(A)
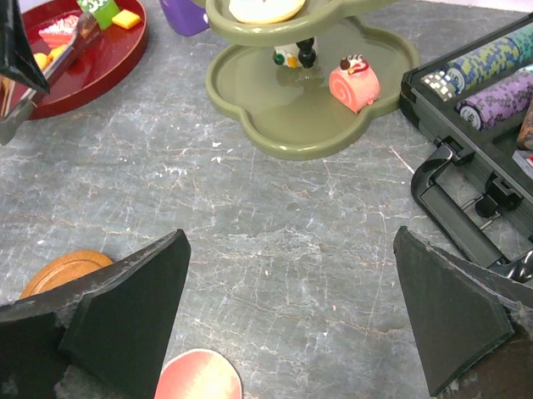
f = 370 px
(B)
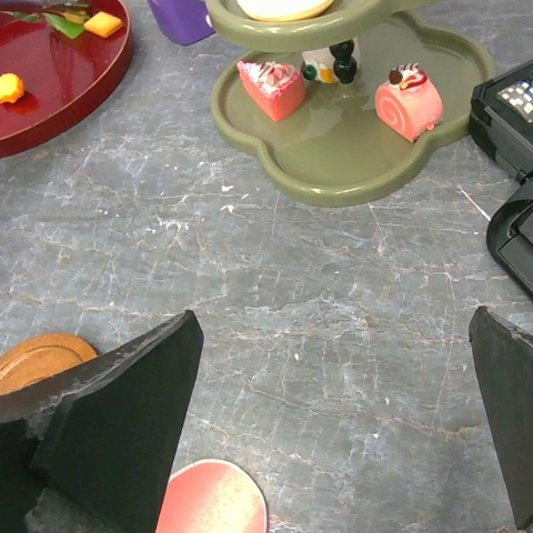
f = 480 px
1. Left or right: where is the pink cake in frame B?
right
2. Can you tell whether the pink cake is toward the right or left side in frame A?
right
